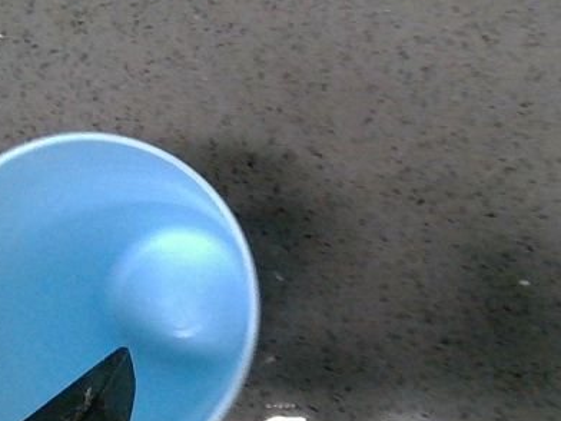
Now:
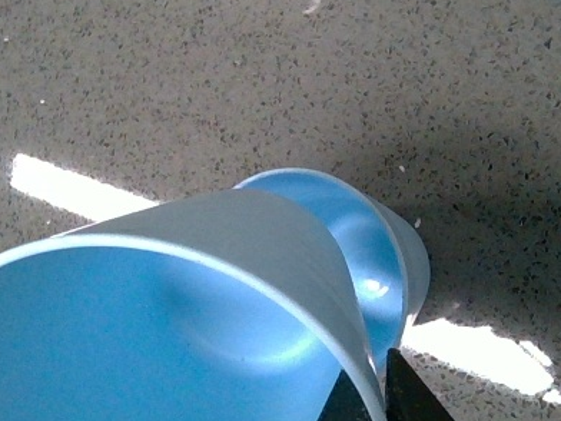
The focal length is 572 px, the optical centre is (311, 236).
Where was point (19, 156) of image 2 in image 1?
out of view
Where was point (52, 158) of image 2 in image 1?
out of view
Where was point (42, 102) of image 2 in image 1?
out of view
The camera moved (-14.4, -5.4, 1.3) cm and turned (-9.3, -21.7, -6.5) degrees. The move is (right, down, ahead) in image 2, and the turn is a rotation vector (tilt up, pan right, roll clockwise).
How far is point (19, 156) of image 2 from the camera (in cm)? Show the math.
Match in image 1: out of view, so can't triangulate
Estimated depth ≈ 34.4 cm
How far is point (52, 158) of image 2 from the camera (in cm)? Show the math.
Match in image 1: out of view, so can't triangulate
Estimated depth ≈ 33.3 cm
